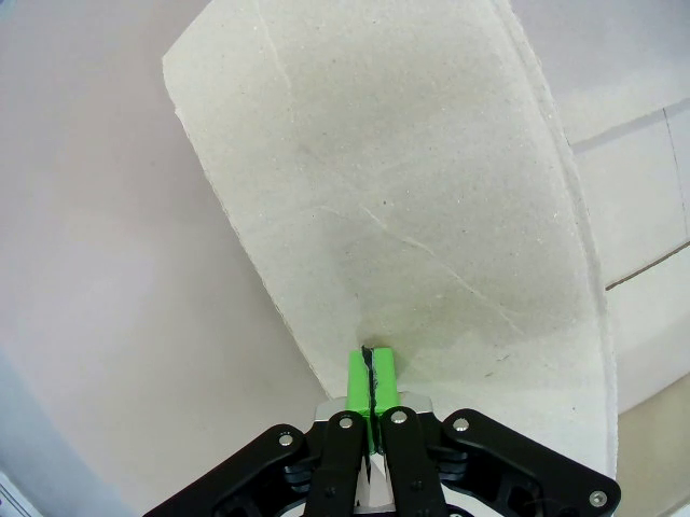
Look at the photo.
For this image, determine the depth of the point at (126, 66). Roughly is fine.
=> About 18 cm.
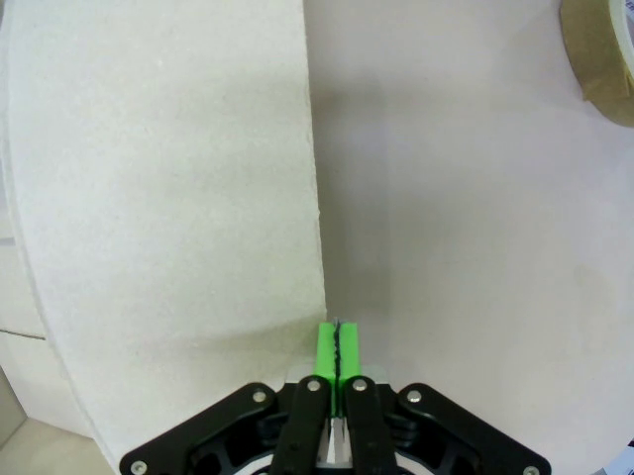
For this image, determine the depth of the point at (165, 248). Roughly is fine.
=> About 13 cm.
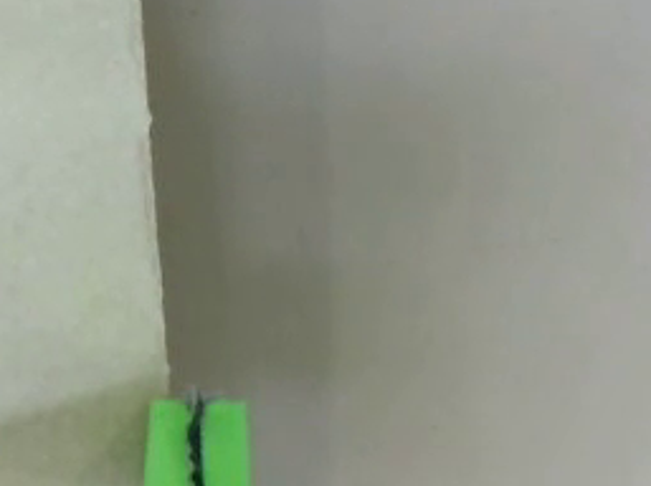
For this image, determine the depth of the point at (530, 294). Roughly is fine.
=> About 21 cm.
